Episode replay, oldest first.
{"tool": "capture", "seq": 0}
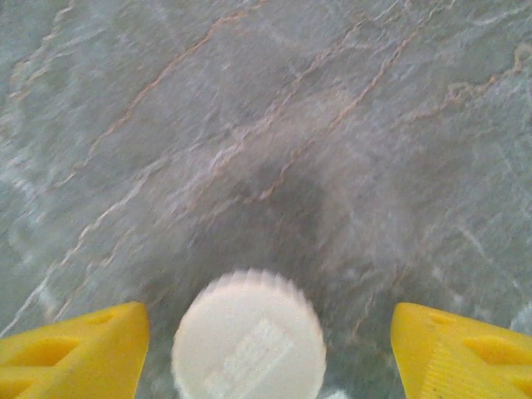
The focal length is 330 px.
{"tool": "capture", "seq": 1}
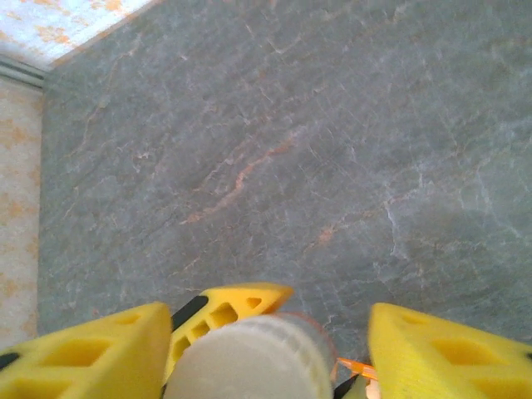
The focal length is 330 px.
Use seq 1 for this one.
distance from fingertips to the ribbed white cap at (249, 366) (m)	0.016
